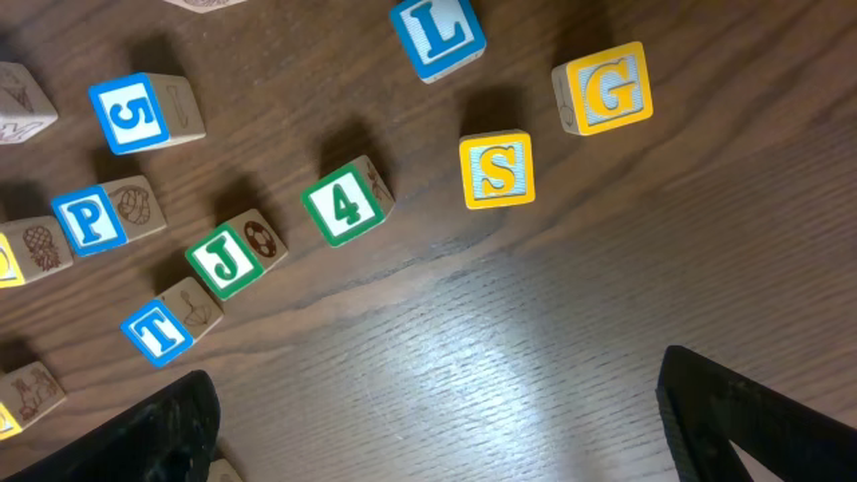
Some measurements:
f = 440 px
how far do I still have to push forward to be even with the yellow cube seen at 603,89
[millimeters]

Estimated 110 mm.

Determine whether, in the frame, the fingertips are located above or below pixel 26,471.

The fingertips appear above pixel 26,471 in the frame.

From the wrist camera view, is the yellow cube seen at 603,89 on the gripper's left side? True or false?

False

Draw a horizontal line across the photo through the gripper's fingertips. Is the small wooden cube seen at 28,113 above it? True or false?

True.

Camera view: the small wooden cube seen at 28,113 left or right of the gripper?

The answer is left.

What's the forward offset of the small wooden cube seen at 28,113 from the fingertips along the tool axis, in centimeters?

14.2 cm from the fingertips.

